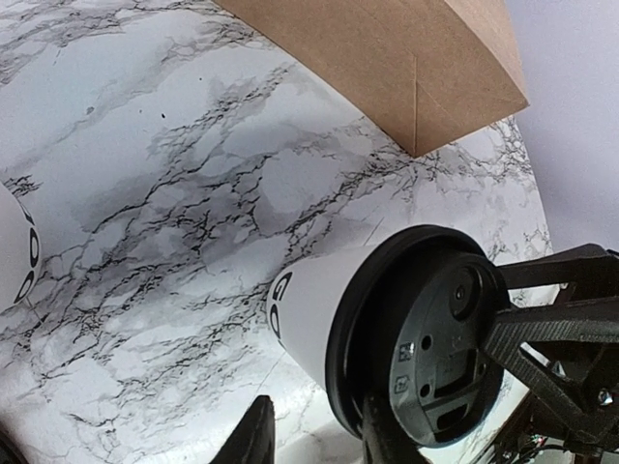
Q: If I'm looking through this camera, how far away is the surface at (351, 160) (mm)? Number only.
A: 245
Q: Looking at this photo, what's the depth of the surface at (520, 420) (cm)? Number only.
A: 32.6
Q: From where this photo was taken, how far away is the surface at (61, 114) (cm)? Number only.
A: 14.9
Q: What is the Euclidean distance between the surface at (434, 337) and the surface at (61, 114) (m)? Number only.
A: 0.230
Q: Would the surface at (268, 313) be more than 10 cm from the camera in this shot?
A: Yep.
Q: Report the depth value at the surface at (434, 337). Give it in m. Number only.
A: 0.102
